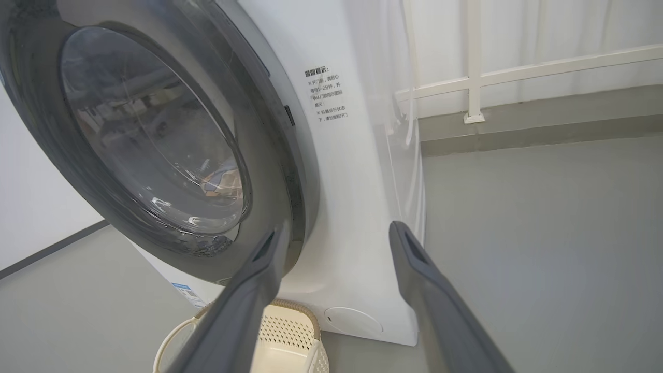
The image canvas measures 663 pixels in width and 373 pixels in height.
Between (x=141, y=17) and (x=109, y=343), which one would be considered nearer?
(x=141, y=17)

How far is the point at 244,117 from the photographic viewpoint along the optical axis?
0.672 ft

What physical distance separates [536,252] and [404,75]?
446 mm

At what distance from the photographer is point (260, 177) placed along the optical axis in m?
0.235

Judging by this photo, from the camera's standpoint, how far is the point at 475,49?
77.1 centimetres

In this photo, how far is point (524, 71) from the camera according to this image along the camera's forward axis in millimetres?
774

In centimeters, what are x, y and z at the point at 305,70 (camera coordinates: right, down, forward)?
(-2.1, -9.3, 20.7)

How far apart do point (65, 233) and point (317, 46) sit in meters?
1.814

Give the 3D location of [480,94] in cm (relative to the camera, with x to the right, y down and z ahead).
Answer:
(55.2, -33.0, 92.5)

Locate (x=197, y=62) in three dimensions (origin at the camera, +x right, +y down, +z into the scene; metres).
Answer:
(-0.105, -0.094, 0.194)

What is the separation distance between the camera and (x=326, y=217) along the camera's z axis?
295mm

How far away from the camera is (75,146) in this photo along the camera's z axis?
0.371 meters

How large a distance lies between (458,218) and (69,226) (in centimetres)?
184.2

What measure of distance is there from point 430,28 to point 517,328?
0.844 m

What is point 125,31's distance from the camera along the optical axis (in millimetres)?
217

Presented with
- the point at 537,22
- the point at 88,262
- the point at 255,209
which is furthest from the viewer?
the point at 88,262

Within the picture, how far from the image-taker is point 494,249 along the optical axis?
0.531 m

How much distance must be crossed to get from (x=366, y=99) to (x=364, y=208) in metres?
0.113

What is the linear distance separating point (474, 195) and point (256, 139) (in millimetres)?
658

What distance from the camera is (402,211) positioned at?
0.326m

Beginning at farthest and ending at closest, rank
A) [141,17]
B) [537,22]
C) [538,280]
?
1. [537,22]
2. [538,280]
3. [141,17]

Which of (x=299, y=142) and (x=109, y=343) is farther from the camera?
(x=109, y=343)
